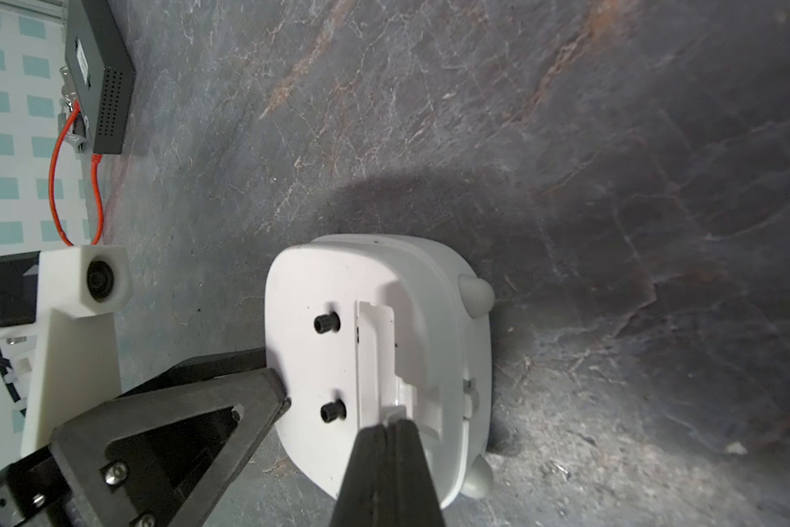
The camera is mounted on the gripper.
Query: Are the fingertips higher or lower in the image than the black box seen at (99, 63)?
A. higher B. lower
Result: B. lower
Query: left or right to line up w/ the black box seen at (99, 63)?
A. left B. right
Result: A. left
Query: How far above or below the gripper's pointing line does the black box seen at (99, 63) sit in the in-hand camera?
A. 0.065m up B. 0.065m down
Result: A. 0.065m up
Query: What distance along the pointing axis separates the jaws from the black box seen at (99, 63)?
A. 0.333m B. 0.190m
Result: A. 0.333m
